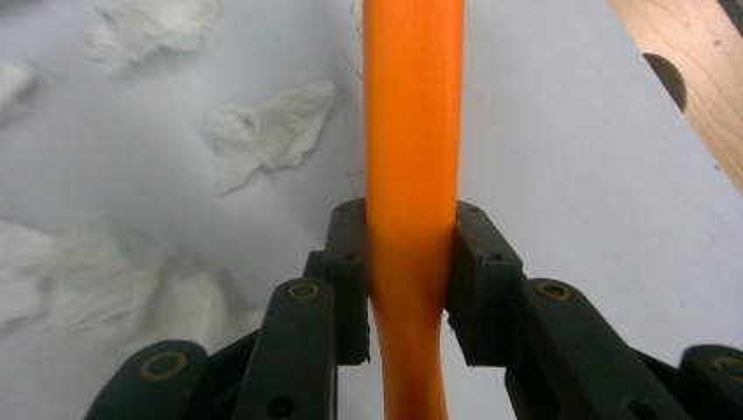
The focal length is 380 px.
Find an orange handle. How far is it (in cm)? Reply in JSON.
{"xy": [410, 27], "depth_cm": 7.8}
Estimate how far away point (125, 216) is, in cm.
15.8
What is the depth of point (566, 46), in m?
0.205
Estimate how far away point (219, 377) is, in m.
0.064
